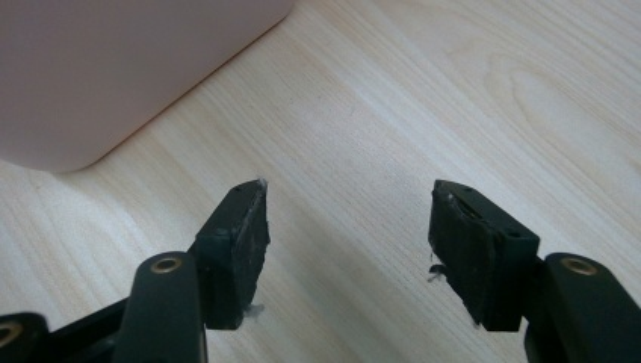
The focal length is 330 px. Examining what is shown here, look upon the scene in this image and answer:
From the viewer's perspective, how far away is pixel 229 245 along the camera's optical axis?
0.225 feet

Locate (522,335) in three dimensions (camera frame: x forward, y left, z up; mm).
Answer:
(120, -75, -57)

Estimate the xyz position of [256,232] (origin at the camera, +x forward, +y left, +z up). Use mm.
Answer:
(85, 16, -13)

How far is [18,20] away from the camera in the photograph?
83mm

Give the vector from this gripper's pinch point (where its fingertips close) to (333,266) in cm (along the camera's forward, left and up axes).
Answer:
(1.9, 0.3, -2.8)

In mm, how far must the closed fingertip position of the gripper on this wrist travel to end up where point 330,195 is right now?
29

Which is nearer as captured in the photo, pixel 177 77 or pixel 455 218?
pixel 455 218

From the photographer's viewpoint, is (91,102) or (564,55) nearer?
(91,102)

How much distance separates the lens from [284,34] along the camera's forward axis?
0.165 metres

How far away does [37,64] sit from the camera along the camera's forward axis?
0.093 metres

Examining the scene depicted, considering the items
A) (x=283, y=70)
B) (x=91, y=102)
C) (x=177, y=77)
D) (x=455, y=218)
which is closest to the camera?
(x=455, y=218)

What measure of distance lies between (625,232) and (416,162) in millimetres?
95

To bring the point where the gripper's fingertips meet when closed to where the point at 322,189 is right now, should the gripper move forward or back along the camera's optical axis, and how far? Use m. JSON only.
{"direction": "forward", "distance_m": 0.029}

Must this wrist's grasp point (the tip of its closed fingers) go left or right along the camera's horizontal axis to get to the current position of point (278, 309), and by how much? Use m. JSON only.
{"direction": "left", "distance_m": 0.025}

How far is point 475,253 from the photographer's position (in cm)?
7.5

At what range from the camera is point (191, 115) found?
14.9cm

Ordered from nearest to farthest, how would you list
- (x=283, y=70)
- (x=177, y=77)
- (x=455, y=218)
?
1. (x=455, y=218)
2. (x=177, y=77)
3. (x=283, y=70)

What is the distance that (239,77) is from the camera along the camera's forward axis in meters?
0.156

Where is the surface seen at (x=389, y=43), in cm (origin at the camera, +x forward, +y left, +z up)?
(16.6, -3.5, 7.0)

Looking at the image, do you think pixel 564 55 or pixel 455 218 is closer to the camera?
pixel 455 218

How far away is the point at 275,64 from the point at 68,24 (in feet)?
0.276

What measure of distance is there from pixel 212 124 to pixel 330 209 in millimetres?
65

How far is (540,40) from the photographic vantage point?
17.2 centimetres

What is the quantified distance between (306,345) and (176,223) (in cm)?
7.1

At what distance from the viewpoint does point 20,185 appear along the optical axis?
13.6 centimetres

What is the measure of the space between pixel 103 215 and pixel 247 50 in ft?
0.322

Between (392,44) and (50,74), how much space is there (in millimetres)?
141
